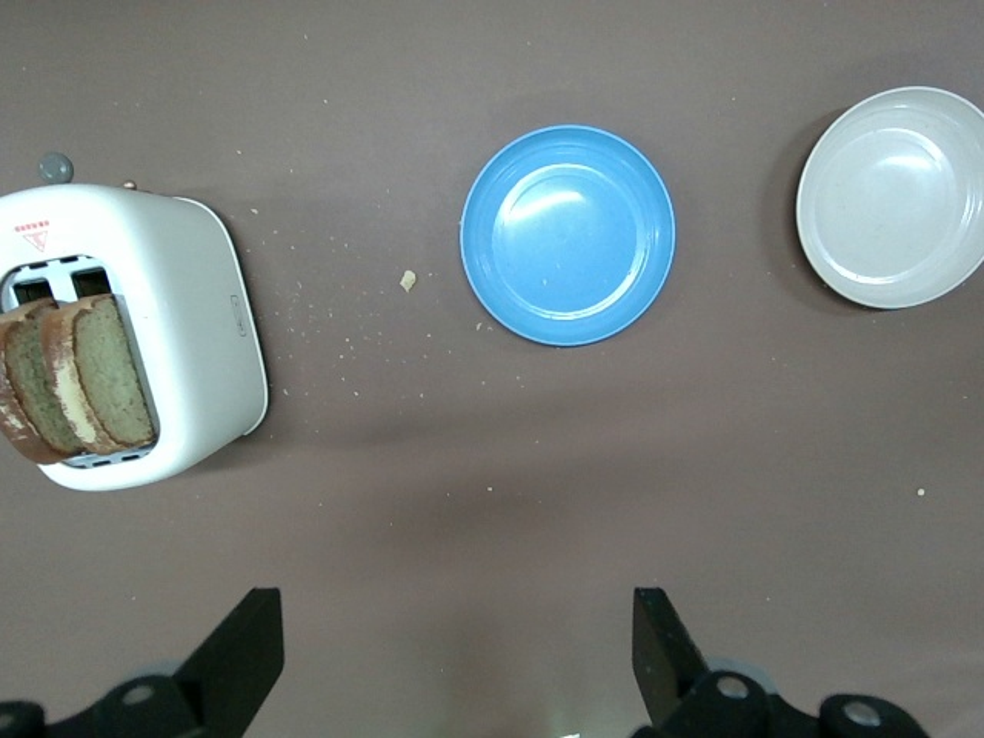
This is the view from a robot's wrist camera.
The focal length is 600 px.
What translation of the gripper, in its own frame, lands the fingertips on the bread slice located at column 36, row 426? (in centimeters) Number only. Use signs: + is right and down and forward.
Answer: -28.8, -1.0, +21.8
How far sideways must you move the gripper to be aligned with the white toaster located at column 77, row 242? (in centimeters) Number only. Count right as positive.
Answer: -28.1
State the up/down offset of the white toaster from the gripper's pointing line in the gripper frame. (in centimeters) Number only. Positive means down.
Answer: -13.2
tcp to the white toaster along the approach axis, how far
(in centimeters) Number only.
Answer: 25.6
